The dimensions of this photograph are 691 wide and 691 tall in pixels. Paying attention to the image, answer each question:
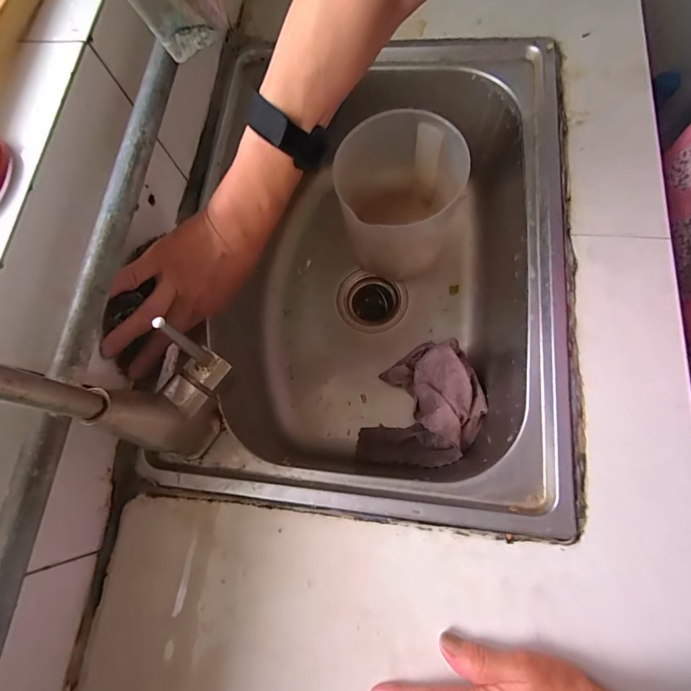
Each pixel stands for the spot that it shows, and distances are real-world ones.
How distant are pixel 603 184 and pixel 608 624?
420mm

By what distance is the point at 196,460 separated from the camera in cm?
38.1

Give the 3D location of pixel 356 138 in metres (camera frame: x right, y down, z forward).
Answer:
(0.015, -0.265, 0.496)

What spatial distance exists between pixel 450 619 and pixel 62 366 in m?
0.351

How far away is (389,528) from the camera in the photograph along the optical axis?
343 millimetres

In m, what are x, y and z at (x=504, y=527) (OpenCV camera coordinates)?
(0.136, 0.156, 0.330)

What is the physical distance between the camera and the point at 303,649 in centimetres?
32.4

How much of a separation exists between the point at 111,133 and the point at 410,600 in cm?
46.9

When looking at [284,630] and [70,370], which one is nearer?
[70,370]

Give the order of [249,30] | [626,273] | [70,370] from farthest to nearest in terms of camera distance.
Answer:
[249,30] > [626,273] > [70,370]

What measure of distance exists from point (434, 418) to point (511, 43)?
0.474 m

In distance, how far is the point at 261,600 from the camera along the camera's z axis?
33.8cm

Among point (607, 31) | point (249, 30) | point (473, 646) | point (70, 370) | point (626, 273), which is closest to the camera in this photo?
point (70, 370)

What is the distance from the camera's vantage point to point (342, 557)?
34.0 cm

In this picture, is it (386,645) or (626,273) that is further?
(626,273)

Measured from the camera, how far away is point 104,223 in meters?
0.280

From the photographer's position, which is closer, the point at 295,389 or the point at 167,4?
the point at 167,4

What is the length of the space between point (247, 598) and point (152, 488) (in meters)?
0.134

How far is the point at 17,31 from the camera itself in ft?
0.956

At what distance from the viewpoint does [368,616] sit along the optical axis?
32.4cm

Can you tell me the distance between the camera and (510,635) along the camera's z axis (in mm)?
311

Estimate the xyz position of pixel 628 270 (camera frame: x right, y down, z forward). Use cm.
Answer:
(28.5, -7.6, 39.1)

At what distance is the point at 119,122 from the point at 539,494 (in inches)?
19.29
